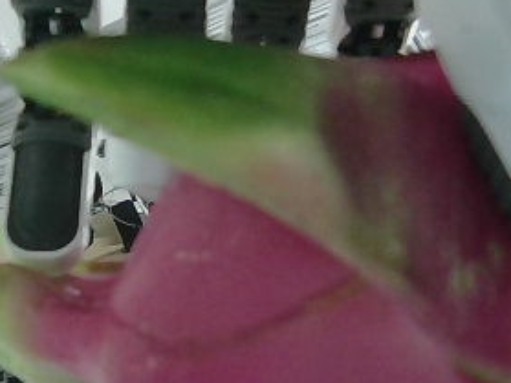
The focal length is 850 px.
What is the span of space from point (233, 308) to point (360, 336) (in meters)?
0.02

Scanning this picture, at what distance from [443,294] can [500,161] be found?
0.02m

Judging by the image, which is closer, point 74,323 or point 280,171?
point 280,171

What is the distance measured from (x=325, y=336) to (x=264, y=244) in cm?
1.3

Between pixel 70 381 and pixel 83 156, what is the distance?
4.2 cm

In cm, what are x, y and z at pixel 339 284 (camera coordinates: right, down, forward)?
(0.9, 1.0, 9.6)

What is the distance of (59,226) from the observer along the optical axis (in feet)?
0.46

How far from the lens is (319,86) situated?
0.318 feet

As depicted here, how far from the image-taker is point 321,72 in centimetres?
9.8

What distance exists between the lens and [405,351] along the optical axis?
92 mm

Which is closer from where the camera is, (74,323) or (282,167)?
(282,167)

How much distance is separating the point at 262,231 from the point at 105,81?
0.03 m

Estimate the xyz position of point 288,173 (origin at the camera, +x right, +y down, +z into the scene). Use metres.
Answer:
(0.003, -0.002, 0.092)

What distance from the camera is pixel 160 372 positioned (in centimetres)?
10.5

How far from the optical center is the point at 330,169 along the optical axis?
91mm

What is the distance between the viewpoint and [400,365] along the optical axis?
9.2cm

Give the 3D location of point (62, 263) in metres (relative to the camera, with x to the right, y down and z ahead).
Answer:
(-0.032, 0.012, 0.139)

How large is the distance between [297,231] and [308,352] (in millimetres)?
14

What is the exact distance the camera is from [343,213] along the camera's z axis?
3.54 inches

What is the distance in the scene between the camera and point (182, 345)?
10.4 centimetres
